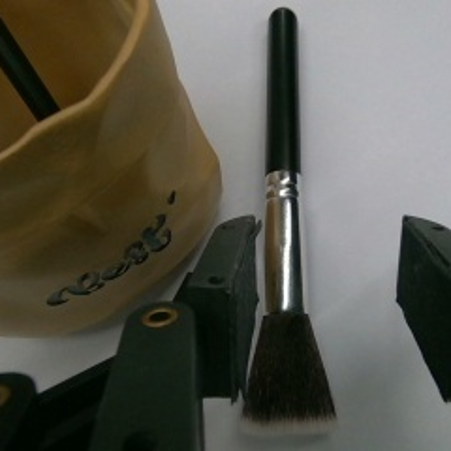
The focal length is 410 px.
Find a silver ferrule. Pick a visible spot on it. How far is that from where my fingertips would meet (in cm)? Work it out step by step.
Where the fingertips would meet: at (320, 252), depth ≈ 11.4 cm
Silver ferrule: at (284, 267), depth ≈ 12.2 cm
Forward = object depth - fingertip depth = 12.2 - 11.4 = 0.8 cm
Right of the fingertips ≈ -1.0 cm
Down from the fingertips ≈ 0.5 cm
Straight-line distance = √(forward² + right² + down²) = √(0.8² + (-1.0)² + 0.5²) = 1.4 cm
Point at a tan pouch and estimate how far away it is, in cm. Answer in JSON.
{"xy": [49, 211], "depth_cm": 7.3}
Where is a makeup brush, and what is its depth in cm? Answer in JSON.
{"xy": [290, 408], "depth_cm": 10.4}
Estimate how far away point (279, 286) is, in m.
0.120
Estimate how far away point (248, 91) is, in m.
0.158
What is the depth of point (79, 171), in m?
0.071
